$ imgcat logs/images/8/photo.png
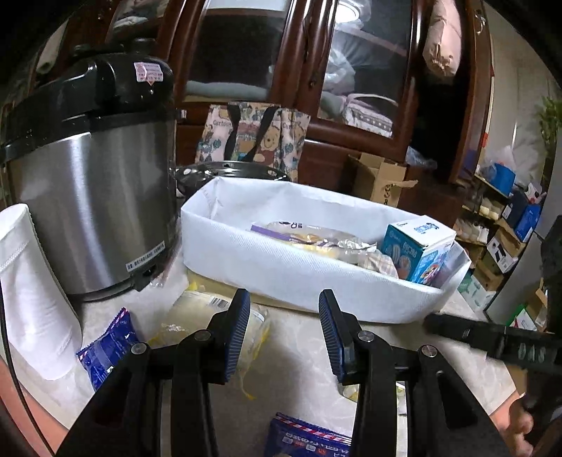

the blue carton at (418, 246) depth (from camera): 7.9 inches
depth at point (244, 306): 4.2 inches
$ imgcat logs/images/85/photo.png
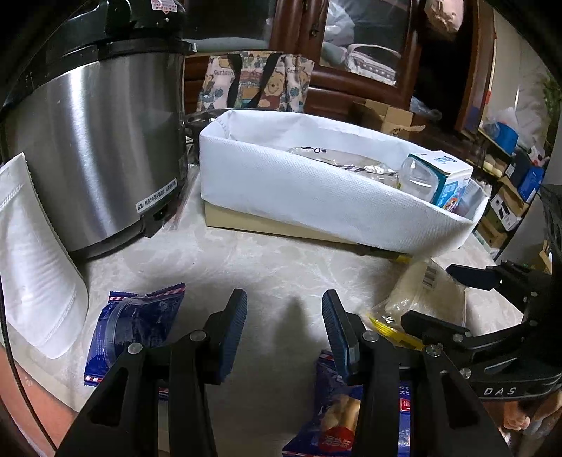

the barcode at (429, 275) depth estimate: 5.8 inches
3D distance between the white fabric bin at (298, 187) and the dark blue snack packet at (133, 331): 6.0 inches
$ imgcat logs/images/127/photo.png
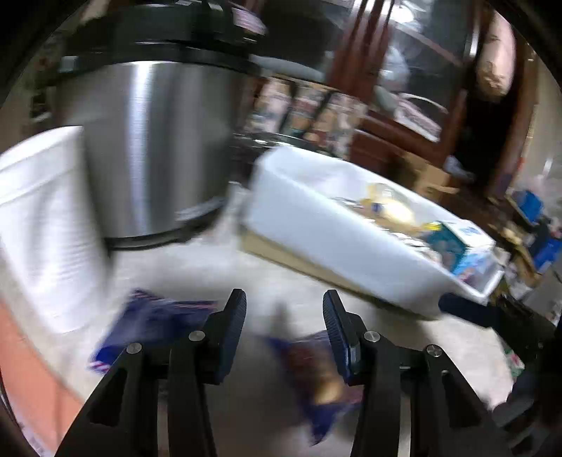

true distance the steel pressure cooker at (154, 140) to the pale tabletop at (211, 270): 5.2 inches
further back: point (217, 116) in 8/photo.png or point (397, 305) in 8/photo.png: point (217, 116) in 8/photo.png
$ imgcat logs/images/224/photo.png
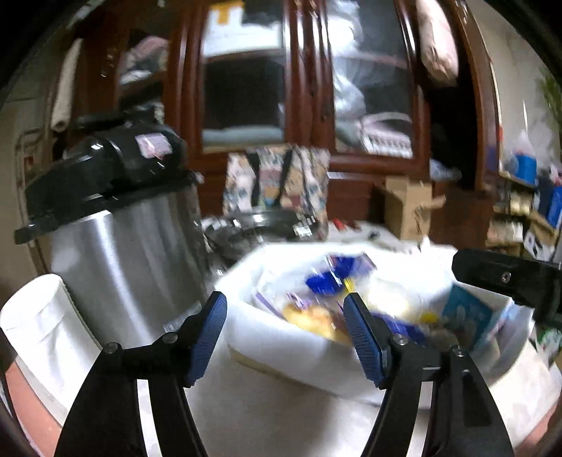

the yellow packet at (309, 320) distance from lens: 7.2 inches
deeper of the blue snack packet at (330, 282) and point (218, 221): point (218, 221)
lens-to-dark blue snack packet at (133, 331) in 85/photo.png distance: 3.8 inches
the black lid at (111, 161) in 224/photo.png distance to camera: 4.6 inches
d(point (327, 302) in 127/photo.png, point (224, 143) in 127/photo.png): 6.8 inches
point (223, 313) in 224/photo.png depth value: 4.2 inches
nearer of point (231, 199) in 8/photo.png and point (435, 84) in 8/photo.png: point (231, 199) in 8/photo.png
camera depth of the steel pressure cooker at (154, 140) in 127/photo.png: 5.0 inches
